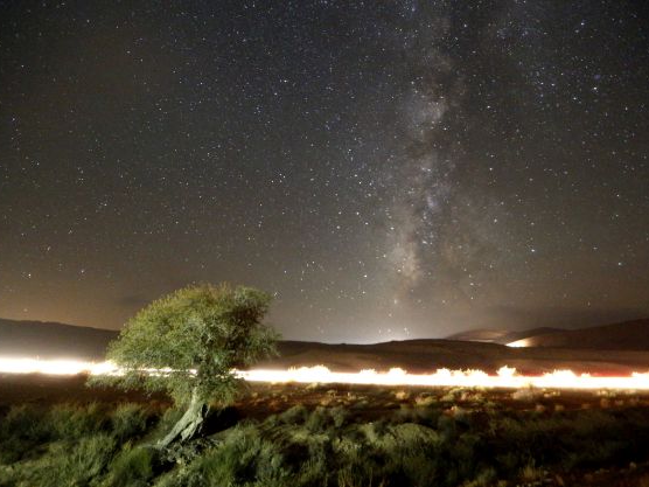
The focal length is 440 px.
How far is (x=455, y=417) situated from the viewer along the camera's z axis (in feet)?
54.7

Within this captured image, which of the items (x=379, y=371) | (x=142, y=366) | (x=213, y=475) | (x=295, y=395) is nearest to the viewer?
(x=213, y=475)

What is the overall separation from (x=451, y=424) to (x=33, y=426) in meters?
15.6

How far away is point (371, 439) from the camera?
1437cm

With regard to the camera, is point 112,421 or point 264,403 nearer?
point 112,421

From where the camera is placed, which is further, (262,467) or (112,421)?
(112,421)

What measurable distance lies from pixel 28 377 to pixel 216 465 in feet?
86.3

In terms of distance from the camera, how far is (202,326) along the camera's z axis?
51.6ft

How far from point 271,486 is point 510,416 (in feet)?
36.0

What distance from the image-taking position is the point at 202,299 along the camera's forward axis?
16.9m

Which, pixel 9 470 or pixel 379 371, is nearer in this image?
pixel 9 470

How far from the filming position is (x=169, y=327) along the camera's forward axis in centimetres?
1625

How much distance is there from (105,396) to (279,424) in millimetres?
13045

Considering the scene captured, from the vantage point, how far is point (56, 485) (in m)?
12.5

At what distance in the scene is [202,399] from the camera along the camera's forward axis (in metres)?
15.8

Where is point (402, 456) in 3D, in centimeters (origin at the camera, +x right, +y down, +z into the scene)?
(226, 624, 1281)

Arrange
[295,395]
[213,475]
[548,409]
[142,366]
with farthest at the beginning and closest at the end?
[295,395] → [548,409] → [142,366] → [213,475]

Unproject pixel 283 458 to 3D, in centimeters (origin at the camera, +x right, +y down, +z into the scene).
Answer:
(-126, 648, 1304)

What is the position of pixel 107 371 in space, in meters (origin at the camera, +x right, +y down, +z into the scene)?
(-8.45, 5.03, 16.70)

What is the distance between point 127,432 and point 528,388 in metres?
22.9

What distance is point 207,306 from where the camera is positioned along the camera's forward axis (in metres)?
16.5

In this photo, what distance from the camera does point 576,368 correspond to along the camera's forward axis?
5022 centimetres

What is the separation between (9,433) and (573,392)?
28.8 m
